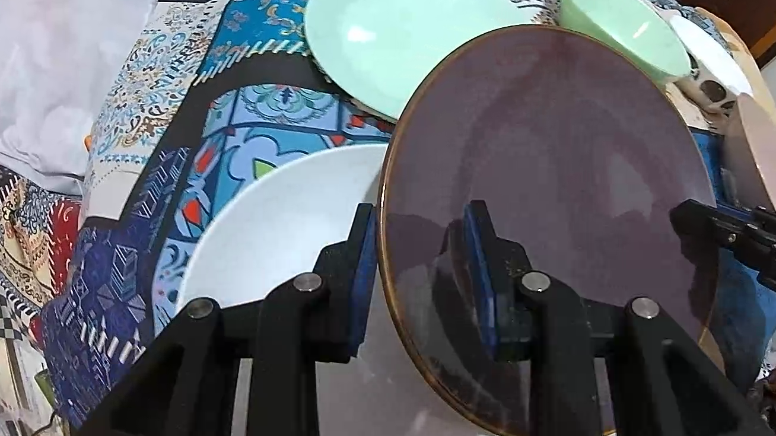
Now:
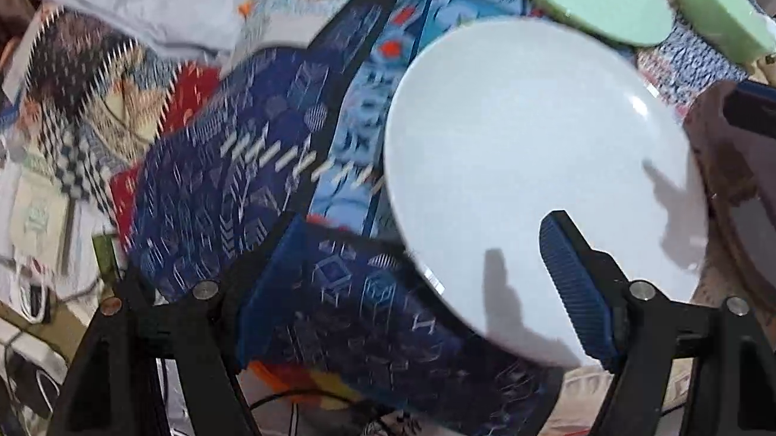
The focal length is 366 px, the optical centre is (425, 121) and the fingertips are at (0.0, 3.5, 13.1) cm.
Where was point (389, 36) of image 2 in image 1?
[192, 192]
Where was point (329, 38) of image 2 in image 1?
[138, 202]
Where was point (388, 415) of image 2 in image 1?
out of view
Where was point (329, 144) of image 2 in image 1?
[153, 339]
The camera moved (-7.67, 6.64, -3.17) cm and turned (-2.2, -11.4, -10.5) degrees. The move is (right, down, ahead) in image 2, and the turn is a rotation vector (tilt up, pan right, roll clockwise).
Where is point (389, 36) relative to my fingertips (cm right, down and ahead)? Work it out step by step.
Match in image 1: (192, 192)
Lens distortion: too large to triangulate
Estimated depth ≈ 22.8 cm
Right of the camera = (x - centre x) * depth / focal length = (389 - 425) * 22.8 / 366 = -2.2 cm
Down from the camera = (y - centre y) * depth / focal length = (36 - 121) * 22.8 / 366 = -5.3 cm
From the fingertips = (right, down, depth) - fingertips = (-2.2, -5.3, 22.8) - (0.0, 3.5, 13.1) = (-2.2, -8.8, 9.7) cm
Between the fingers? no
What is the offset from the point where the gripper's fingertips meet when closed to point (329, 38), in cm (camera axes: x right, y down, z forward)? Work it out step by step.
Match in image 1: (138, 202)
Lens distortion: too large to triangulate
Estimated depth ≈ 22.1 cm
Right of the camera ≈ -6.0 cm
Down from the camera ≈ -5.2 cm
From the fingertips = (right, down, depth) - fingertips = (-6.0, -5.2, 22.1) - (0.0, 3.5, 13.1) = (-6.0, -8.7, 9.0) cm
Between the fingers? no
